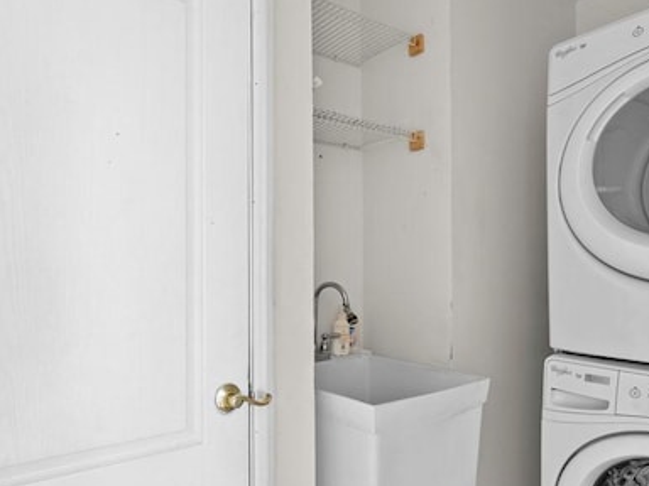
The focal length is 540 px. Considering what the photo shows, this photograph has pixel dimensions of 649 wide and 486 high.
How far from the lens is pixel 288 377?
1264 mm

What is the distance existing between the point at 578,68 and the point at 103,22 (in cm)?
132

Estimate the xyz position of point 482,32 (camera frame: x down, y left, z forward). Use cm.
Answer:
(-71, -53, 193)

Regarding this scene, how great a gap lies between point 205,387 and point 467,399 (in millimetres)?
751

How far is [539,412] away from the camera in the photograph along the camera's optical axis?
6.86 ft

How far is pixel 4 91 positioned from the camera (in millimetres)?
872

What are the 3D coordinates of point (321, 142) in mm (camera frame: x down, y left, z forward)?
(-369, 16, 2017)

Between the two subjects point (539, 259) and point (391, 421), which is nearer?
point (391, 421)

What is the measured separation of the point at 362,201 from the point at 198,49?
3.66 ft

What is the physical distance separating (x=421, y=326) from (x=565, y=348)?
1.45ft

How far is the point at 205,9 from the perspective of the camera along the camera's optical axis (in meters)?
1.13

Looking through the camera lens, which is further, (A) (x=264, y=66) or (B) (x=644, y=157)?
(B) (x=644, y=157)

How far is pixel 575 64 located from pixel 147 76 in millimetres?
1250

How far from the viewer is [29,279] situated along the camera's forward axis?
881mm

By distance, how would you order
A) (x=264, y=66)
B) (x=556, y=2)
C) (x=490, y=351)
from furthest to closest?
(x=556, y=2) → (x=490, y=351) → (x=264, y=66)

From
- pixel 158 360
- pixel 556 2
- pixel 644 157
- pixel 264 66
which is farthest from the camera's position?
pixel 556 2

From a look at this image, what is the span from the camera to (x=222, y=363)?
3.67 feet

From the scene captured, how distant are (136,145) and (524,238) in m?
1.54

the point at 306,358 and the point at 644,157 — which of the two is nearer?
the point at 306,358

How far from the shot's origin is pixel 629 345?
149cm

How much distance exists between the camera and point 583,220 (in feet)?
5.10

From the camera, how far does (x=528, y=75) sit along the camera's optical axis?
6.93ft

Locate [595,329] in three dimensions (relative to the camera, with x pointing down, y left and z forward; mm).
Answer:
(248, -753, 1555)
